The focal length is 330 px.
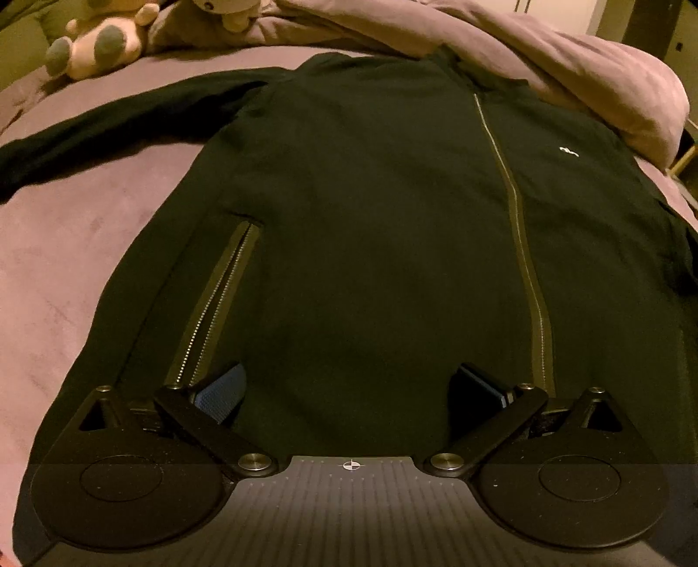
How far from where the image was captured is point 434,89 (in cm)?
34.8

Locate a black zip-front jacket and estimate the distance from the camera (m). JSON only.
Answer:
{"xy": [371, 227], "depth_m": 0.187}

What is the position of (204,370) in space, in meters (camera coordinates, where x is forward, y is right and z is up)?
(0.128, -0.064, -0.035)

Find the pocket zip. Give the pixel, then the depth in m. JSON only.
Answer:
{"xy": [217, 305], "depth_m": 0.146}

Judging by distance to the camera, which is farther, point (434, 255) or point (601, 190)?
point (601, 190)

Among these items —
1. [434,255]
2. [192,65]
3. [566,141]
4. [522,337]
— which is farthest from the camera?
[192,65]

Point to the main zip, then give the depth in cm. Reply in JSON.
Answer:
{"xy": [518, 244], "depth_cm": 20.2}

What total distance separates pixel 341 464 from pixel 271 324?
91 mm

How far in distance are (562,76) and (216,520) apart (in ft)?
2.46

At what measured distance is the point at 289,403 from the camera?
0.413 feet

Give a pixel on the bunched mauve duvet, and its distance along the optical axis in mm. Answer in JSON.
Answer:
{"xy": [588, 73], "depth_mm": 397}

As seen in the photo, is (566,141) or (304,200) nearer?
(304,200)

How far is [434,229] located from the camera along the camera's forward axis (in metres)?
0.20

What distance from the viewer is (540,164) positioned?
28.1cm

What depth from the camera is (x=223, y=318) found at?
0.14m

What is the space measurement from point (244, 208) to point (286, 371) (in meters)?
0.10

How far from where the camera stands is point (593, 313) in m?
0.17

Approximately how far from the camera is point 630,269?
20.6 cm

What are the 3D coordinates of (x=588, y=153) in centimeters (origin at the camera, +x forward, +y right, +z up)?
(31.3, 30.8, 17.8)

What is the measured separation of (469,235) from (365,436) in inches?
5.50

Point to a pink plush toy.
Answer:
(104, 39)

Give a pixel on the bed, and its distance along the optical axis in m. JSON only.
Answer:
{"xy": [73, 261], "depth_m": 0.172}

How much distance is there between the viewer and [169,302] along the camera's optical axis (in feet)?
0.47
